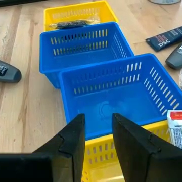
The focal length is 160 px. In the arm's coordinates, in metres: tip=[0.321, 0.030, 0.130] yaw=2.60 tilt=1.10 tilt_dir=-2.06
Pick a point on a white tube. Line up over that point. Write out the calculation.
White tube: at (181, 128)
Spot straight below the gripper: (101, 174)
Offset right in the image: about 0.088 m
Offset up in the image: about 0.028 m
Image right, in the arm's axes = (cos(yaw), sin(yaw)) = (cos(2.60), sin(2.60)) = (-0.857, 0.516)
Image up, in the arm's axes = (-sin(yaw), cos(yaw)) = (-0.516, -0.857)
Move = offset right * image right + offset up * image up = 0.088 * (-0.857, 0.516) + 0.028 * (-0.516, -0.857) = (-0.090, 0.021) m
Target = tip + move = (0.321, 0.030) + (-0.090, 0.021) = (0.231, 0.051) m
Length of the move = sqrt((-0.090)^2 + 0.021^2) = 0.092 m
Lined up already (within 0.02 m)? 0.092 >= 0.02, so no
